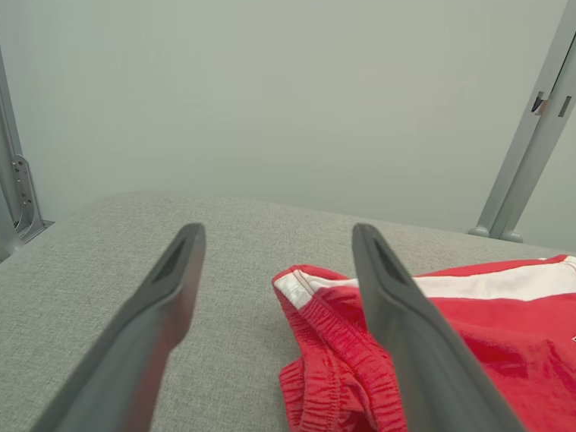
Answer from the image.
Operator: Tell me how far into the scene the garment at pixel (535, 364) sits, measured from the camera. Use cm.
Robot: 22 cm
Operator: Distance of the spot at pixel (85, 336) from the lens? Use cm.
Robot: 25 cm
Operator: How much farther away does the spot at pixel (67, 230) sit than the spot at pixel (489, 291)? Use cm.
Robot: 6 cm
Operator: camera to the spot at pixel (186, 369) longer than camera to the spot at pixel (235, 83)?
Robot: no
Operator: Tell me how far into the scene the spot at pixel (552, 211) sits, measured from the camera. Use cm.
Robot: 72 cm
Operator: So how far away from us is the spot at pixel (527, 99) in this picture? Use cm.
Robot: 64 cm
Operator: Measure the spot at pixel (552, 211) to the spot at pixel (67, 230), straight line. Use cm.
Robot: 81 cm
